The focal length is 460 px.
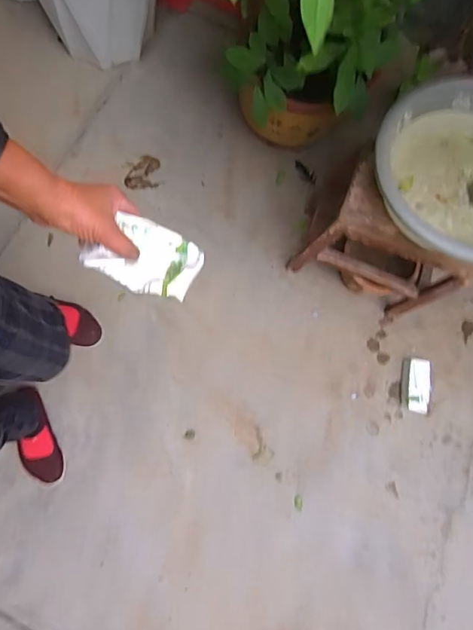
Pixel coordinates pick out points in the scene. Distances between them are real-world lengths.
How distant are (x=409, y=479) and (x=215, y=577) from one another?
0.51 m

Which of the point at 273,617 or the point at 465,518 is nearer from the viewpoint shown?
the point at 273,617

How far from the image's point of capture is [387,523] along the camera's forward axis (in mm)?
1155

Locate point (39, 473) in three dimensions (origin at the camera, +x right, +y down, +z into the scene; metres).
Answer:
(-0.467, 0.368, 1.070)

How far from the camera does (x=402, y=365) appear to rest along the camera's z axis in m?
1.22

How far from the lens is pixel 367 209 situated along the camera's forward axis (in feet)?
3.02

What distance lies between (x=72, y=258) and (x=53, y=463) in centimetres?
50.3

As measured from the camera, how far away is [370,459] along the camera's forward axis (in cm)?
118.2

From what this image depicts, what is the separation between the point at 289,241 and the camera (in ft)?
4.19

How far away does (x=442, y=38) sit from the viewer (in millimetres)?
1051

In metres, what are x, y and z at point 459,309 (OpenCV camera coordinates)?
(0.577, -0.021, 1.284)

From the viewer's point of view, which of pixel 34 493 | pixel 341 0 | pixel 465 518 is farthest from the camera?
pixel 465 518

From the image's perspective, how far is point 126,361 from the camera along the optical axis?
1157 millimetres

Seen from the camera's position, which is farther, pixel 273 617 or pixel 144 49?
pixel 144 49

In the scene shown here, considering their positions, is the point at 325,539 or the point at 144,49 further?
the point at 144,49

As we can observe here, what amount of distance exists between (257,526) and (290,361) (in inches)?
15.56

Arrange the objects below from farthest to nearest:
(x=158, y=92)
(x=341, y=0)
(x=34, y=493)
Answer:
(x=158, y=92)
(x=34, y=493)
(x=341, y=0)

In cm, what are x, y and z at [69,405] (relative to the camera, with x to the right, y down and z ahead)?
(-41.1, 21.7, 110.8)

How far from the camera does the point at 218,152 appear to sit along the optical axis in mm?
1311

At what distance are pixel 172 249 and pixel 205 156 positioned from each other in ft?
2.94

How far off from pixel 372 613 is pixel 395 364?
0.56m

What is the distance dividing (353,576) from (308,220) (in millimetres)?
876

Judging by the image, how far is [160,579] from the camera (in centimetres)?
107.5
